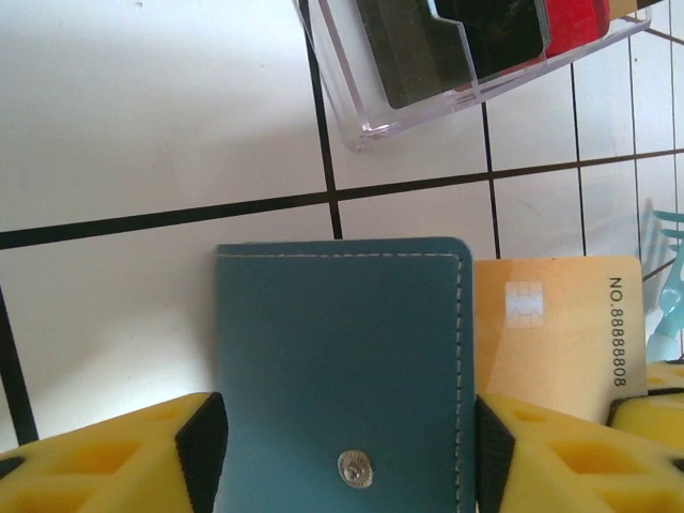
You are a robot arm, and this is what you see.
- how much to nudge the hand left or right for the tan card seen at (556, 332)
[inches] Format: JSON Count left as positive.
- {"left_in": -1.9}
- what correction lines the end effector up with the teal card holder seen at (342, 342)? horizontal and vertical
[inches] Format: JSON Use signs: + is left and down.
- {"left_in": 0.0, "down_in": -0.6}
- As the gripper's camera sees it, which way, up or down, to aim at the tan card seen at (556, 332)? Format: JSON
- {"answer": "up"}
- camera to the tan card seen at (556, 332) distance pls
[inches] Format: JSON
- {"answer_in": 3.7}
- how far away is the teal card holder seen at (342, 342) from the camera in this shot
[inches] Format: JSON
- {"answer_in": 3.7}
